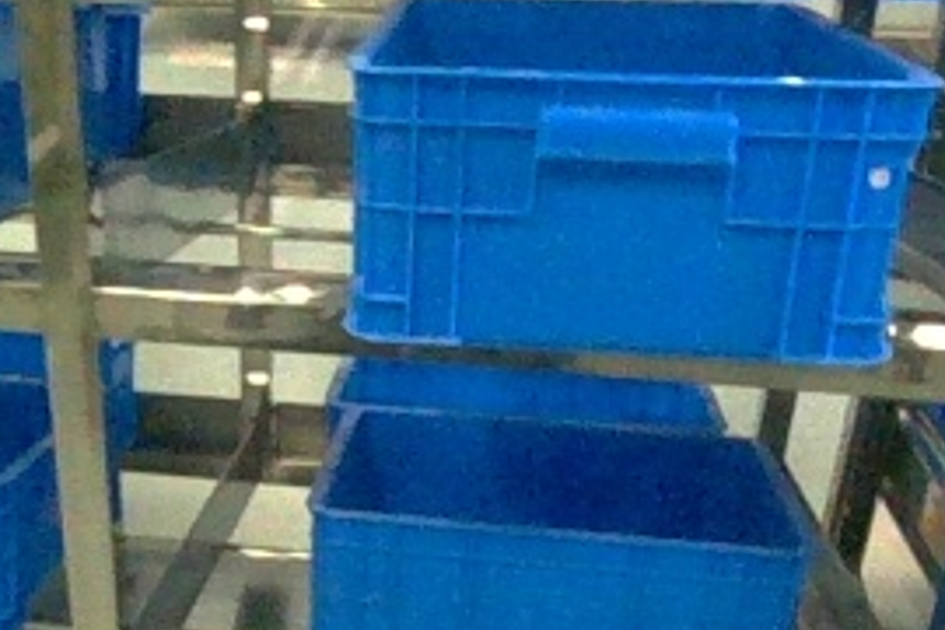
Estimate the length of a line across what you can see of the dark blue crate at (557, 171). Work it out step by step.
Physical size ≈ 30.7 cm
Endpoints: (357, 161), (906, 189)
Apparent size = sqrt((906 - 357)^2 + (189 - 161)^2) = 550 px
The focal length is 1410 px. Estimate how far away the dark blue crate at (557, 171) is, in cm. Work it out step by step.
Distance = focal length * physical size / apparent size = 1410 * 30.7 / 550 = 78.7 cm
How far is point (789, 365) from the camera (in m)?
0.885
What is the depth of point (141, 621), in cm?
137.9
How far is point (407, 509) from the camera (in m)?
1.523
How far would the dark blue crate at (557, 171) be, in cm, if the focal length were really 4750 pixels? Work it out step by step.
Distance = focal length * physical size / apparent size = 4750 * 30.7 / 550 = 265.1 cm
